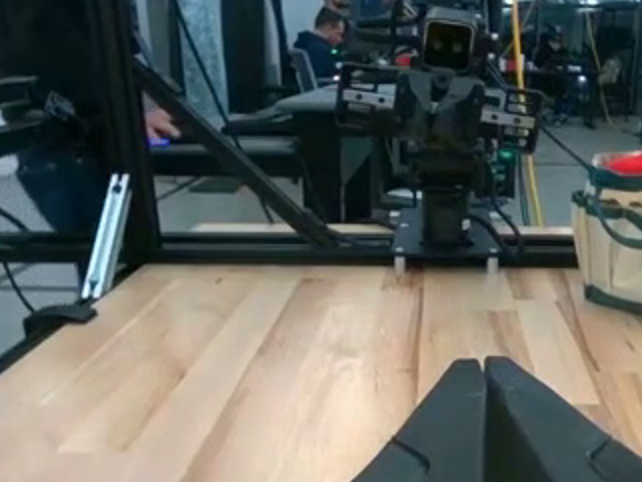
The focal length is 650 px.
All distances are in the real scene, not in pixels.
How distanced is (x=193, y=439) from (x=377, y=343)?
18.6 cm

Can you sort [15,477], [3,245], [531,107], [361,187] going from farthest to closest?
1. [361,187]
2. [3,245]
3. [531,107]
4. [15,477]

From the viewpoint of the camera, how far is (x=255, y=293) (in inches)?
27.55

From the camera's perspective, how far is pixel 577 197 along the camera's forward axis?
617 millimetres

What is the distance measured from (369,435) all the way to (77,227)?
58.8 cm

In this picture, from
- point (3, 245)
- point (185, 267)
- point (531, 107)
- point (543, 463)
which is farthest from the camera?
point (3, 245)

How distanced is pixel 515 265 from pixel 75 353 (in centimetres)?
46.8

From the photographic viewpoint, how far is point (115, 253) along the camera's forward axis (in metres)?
0.749

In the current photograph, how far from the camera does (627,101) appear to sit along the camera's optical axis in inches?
208.58

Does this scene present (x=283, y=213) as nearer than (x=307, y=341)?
No

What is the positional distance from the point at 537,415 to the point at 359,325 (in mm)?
529

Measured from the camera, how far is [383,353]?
0.545 m

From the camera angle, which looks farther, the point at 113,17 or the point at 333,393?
the point at 113,17

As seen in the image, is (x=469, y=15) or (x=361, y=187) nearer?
(x=469, y=15)

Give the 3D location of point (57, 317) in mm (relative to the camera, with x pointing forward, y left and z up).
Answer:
(650, 245, -73)

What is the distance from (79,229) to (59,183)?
0.206ft

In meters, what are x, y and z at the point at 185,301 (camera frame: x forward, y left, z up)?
(0.685, 0.135, -0.062)

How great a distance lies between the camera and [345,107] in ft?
1.956

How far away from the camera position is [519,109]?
56.8 cm

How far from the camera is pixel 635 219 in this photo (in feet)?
1.829

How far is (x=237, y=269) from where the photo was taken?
77.5 cm

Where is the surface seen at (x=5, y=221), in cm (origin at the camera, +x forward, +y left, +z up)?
(93.2, 41.3, 2.5)

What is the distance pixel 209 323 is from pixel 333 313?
0.116 m
